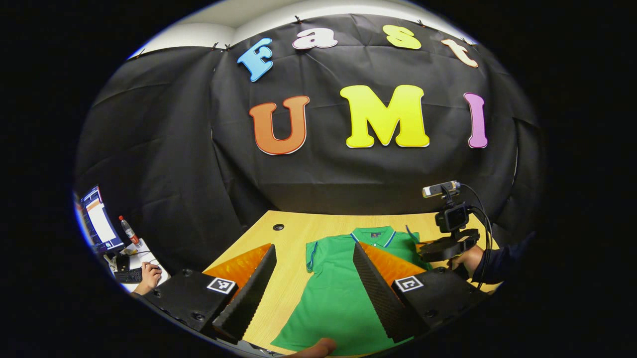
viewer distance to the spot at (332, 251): 500 millimetres
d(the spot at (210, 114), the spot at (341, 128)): 689 millimetres
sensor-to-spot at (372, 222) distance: 635 millimetres
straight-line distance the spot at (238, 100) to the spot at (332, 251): 897 millimetres
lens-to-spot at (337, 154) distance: 635 millimetres
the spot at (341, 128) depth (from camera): 607 millimetres
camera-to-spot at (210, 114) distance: 631 millimetres
